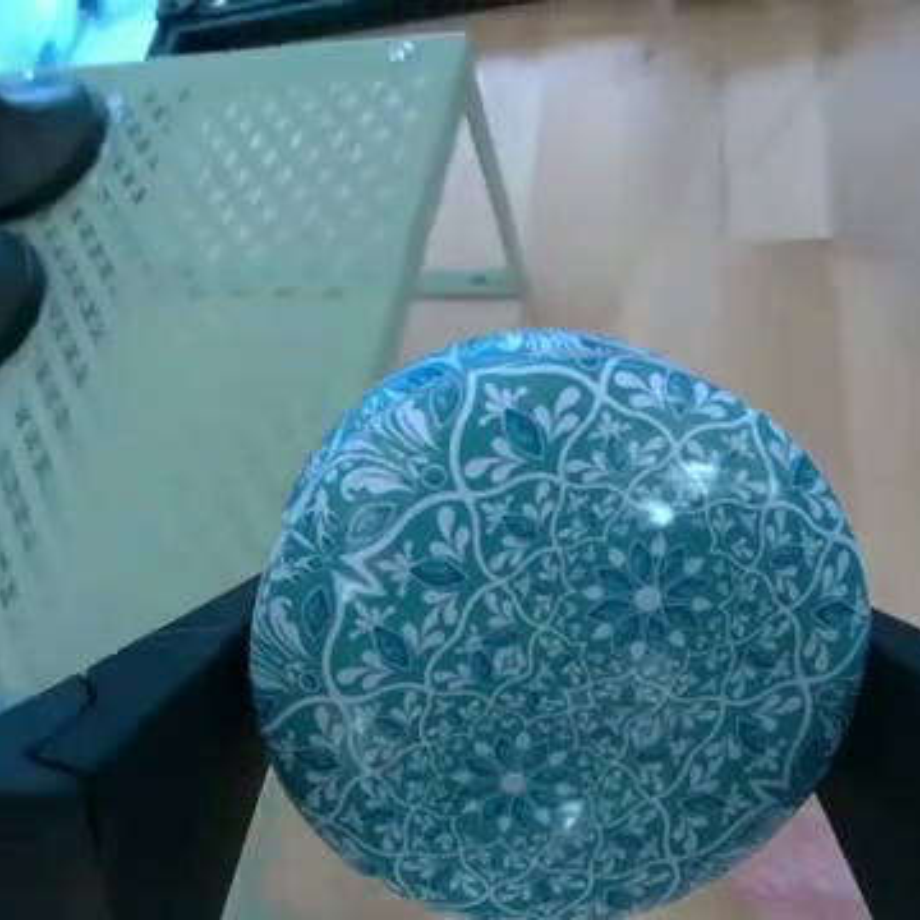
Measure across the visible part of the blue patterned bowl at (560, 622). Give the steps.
Physical size: about 6.0 cm
Opposite edges: (279, 543), (841, 730)
Size in pixels = sqrt((841 - 279)^2 + (730 - 543)^2) = 592 px
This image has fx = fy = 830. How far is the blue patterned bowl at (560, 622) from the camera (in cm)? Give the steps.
Depth = focal length * physical size / size in pixels = 830 * 6.0 / 592 = 8.4 cm
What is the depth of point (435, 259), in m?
0.42
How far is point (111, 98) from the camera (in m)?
0.32
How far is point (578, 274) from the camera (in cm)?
39.2
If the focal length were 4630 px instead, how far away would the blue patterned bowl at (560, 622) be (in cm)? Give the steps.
Depth = focal length * physical size / size in pixels = 4630 * 6.0 / 592 = 46.9 cm
